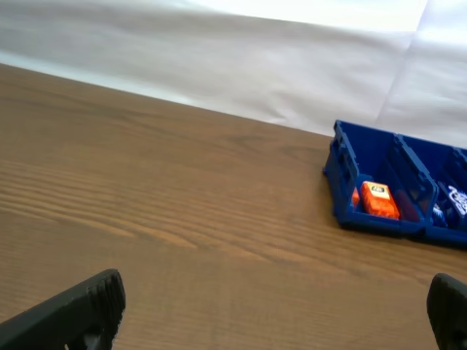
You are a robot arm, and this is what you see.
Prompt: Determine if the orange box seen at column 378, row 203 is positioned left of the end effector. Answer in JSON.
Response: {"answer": false}

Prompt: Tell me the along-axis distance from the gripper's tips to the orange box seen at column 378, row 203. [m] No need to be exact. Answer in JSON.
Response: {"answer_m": 0.28}

